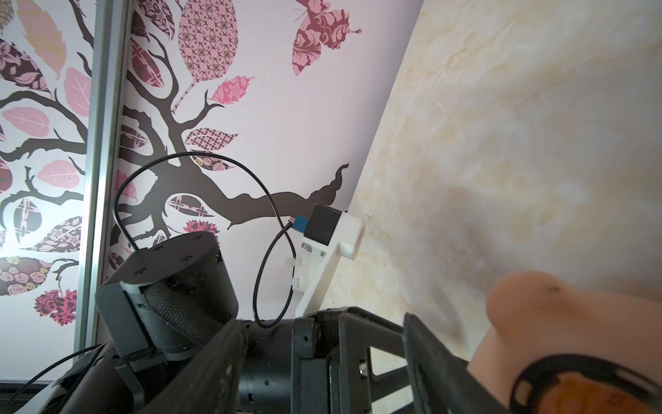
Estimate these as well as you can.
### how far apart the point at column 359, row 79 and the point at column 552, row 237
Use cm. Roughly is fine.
Somewhere around 39 cm.

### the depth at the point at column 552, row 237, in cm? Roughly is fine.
Estimated at 15 cm.

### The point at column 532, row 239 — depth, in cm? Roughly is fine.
The camera is 16 cm from the point at column 532, row 239.

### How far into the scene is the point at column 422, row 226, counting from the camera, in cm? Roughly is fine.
I'd estimate 27 cm.

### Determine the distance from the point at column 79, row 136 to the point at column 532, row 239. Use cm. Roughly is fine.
I'd say 59 cm.

